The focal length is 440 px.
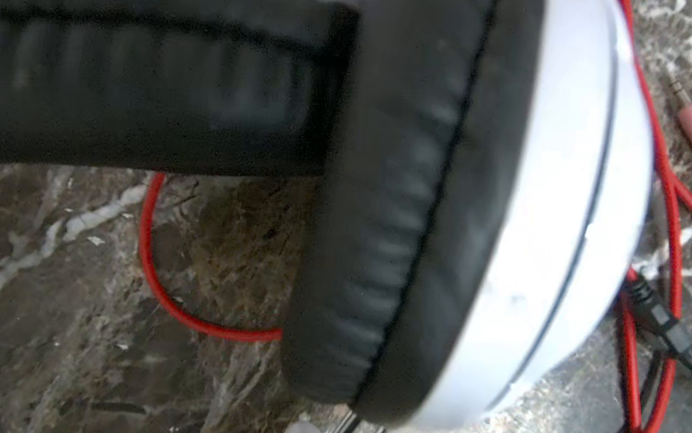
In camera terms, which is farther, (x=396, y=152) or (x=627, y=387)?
(x=627, y=387)

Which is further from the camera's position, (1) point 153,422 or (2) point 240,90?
(1) point 153,422

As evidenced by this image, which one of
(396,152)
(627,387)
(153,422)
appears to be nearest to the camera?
(396,152)

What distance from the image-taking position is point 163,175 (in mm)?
149

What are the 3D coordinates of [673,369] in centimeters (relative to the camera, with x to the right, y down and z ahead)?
(11.4, 5.1, 15.6)

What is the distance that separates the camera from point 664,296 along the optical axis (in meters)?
0.17

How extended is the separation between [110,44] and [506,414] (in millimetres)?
151

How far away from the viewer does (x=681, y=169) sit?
0.569 ft

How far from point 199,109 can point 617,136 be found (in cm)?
5.8

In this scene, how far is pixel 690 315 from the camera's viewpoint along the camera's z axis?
16.5 cm

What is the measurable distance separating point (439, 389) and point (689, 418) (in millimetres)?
151

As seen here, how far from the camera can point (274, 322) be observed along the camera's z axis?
14.5 cm

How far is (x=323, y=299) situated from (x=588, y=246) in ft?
0.12

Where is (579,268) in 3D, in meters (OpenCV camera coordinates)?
(0.033, 0.007, 0.063)

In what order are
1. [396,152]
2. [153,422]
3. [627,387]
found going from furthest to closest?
1. [627,387]
2. [153,422]
3. [396,152]

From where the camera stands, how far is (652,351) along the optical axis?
0.525 feet

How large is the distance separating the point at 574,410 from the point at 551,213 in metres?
0.13

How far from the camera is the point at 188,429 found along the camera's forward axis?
0.14 meters

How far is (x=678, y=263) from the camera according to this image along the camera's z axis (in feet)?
0.53

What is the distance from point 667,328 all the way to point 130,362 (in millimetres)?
175

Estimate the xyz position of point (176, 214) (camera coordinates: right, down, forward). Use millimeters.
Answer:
(-57, 0, 147)

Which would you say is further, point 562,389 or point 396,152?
point 562,389

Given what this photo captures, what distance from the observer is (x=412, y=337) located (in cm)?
6.0
